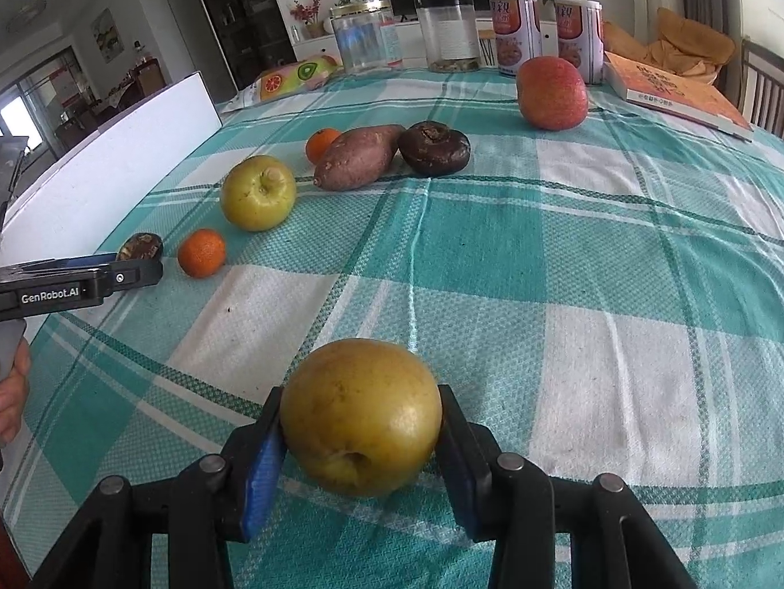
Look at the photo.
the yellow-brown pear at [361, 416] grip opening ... 44 millimetres
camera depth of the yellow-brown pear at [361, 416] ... 83 millimetres
